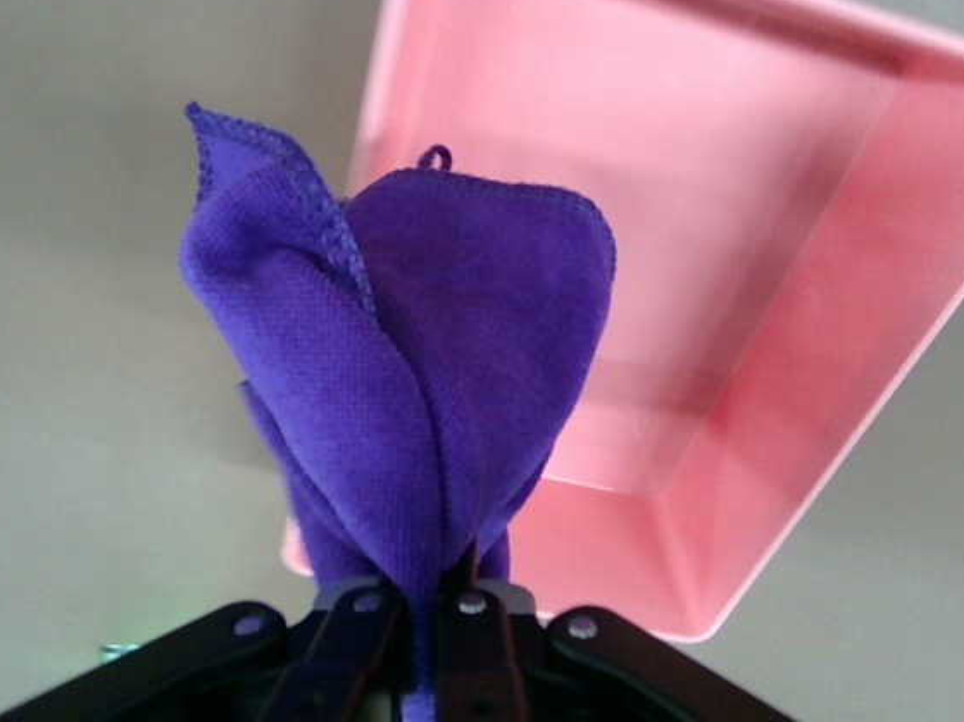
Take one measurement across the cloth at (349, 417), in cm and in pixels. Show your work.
Actual span ≈ 10.0 cm
Edge pixels: (314, 570), (406, 170)
Span in the image = √((406 − 314)² + (570 − 170)²) = 410 px
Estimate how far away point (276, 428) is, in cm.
14.6
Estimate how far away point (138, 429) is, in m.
0.435
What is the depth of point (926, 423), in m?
0.435
